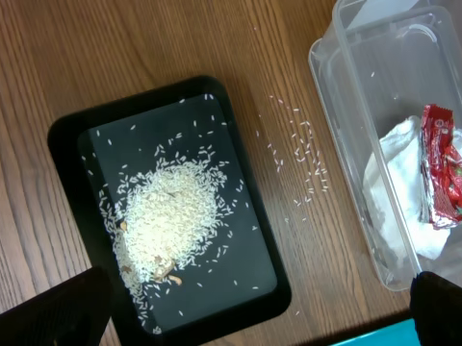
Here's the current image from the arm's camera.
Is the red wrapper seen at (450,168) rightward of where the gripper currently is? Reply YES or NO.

YES

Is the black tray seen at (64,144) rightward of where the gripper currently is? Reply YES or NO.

NO

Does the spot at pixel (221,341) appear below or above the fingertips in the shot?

below

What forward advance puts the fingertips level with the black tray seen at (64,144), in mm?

237

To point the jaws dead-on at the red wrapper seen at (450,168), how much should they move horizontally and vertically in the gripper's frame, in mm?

right 200, then down 69

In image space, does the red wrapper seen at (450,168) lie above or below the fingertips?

above

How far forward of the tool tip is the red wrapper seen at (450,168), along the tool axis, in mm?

231

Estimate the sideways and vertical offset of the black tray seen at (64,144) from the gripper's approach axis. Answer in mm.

left 212, then down 44

